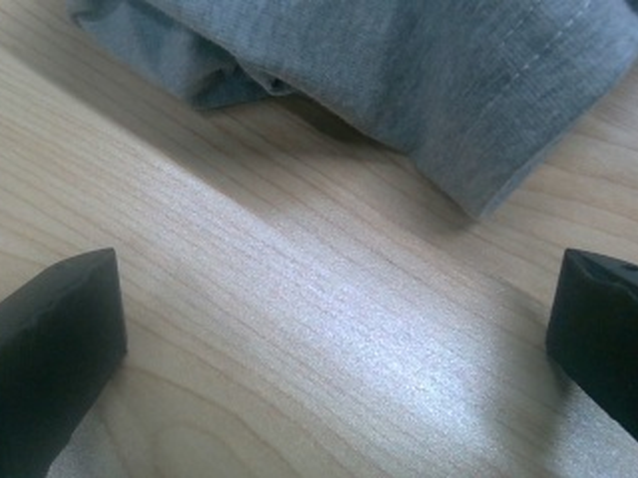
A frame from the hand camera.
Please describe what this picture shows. The picture shows a piece of greyish-blue fabric with visible stitching on a light wood-grain surface, with the dark fingers of a gripper at the left and right edges.
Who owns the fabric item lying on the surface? The photo does not reveal who owns the fabric item.
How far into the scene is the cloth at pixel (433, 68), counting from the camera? 0.096 m
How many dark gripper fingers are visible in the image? Two dark gripper fingers are visible.
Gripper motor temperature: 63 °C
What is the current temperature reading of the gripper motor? 63 °C.
